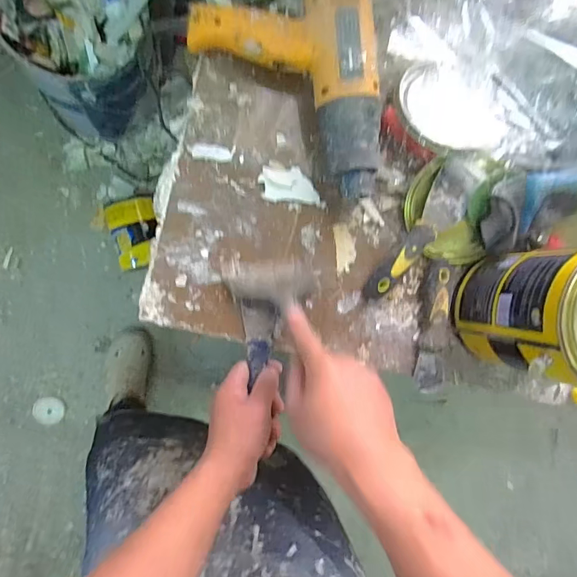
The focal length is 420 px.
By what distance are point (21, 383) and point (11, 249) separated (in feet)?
1.14

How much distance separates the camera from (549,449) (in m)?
1.44

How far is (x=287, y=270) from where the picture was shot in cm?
49.4

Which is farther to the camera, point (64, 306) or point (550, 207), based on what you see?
point (64, 306)

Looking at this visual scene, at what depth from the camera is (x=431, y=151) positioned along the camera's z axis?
1.589 ft

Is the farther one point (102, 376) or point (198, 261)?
point (102, 376)

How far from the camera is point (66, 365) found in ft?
3.66

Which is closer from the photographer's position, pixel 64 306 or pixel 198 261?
pixel 198 261

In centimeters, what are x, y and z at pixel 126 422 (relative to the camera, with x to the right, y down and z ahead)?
(-34.4, 28.5, 89.4)

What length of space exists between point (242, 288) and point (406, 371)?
23.4cm

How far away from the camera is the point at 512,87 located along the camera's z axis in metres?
0.50

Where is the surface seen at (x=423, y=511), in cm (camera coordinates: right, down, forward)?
(9.4, 15.6, 29.4)

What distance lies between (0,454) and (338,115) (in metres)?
1.21

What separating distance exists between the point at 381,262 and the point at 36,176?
0.98 meters

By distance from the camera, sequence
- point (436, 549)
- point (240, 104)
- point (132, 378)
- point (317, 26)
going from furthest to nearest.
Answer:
point (132, 378), point (240, 104), point (317, 26), point (436, 549)

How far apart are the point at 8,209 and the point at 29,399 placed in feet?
1.61

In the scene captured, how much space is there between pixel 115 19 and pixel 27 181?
19.56 inches

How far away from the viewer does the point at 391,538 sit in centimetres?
29.3

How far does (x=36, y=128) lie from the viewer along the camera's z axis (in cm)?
106.3

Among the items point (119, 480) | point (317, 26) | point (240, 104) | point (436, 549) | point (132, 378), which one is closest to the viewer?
point (436, 549)

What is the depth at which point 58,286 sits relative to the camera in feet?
3.65

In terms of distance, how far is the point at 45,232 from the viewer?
108.8cm

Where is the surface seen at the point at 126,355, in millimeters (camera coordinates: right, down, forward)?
(-422, 173, 1091)
